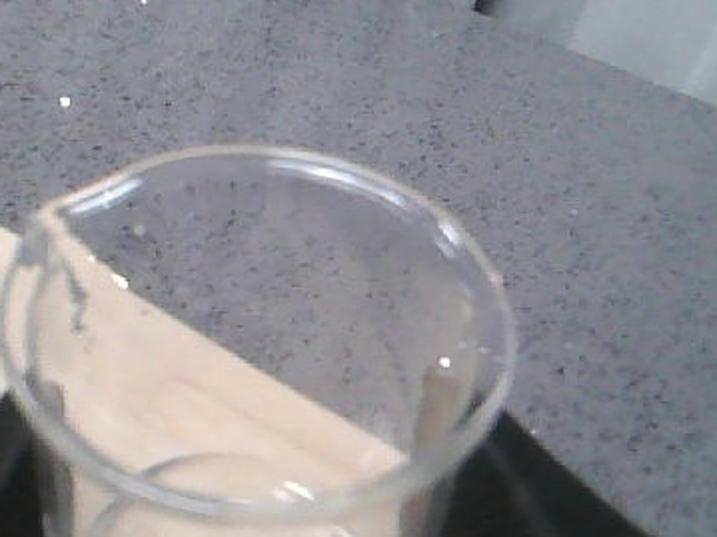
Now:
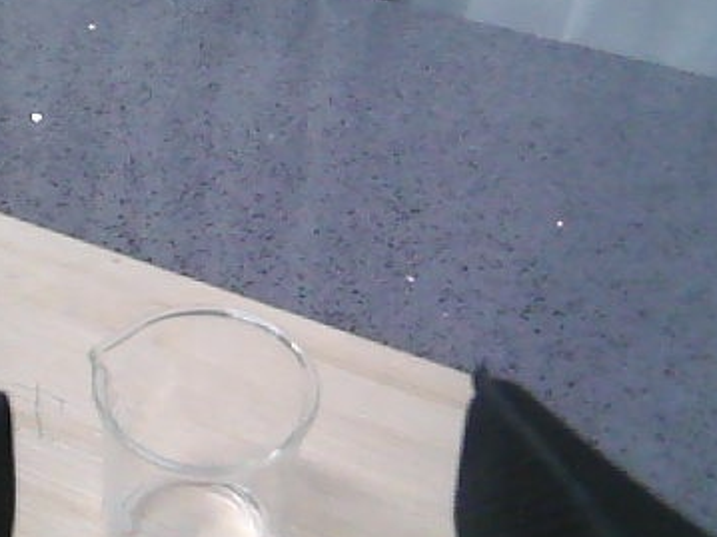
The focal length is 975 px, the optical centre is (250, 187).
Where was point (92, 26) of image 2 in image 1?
[145, 0]
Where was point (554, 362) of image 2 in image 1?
[667, 517]
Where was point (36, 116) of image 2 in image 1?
[65, 100]
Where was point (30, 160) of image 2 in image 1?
[50, 155]
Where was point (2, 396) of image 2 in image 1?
on the gripper
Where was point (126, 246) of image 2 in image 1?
[158, 284]
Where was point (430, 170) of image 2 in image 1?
[522, 233]
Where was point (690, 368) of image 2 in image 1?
out of view
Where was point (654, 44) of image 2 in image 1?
out of view
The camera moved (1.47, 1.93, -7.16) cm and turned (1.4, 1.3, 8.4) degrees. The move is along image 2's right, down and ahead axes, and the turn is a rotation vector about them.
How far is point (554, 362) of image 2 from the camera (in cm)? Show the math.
Match in image 1: (667, 517)
Lens distortion: small
Without the rotation = (667, 517) rotated by (-1.4, -1.3, -8.4) degrees = (689, 477)
Shift in x = 689 - 554 = 135 px
Pixels from centre = 689 - 250 = 439 px
Depth = (focal length * move right - pixels from centre * move ahead) / shift = (975 * 1.47 - 439 * (-7.16)) / 135 = (1433.25 - (-3143.24)) / 135 = 4576.49 / 135 = 33.9 cm
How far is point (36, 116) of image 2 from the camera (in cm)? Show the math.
Match in image 1: (65, 100)
Lens distortion: small
Without the rotation = (65, 100) rotated by (-1.4, -1.3, -8.4) degrees = (33, 153)
Shift in y = 153 - 116 = 37 px
Pixels from centre = 153 - 187 = -34 px
Depth = (focal length * move down - pixels from centre * move ahead) / shift = (975 * 1.93 - (-34) * (-7.16)) / 37 = (1881.75 - 243.44) / 37 = 1638.31 / 37 = 44.3 cm
